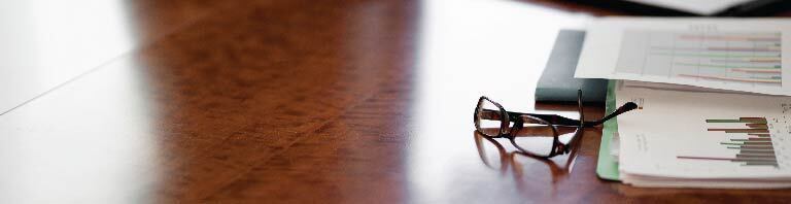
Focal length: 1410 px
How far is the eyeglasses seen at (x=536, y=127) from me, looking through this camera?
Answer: 1.427 m.
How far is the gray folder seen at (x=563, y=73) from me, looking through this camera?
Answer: 1.539 m.
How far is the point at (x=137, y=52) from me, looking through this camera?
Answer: 1.713 m.
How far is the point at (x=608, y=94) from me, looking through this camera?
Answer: 1.491 m.
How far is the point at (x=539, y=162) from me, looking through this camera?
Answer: 1.354 m.
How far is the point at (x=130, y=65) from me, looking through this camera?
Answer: 1.665 m.
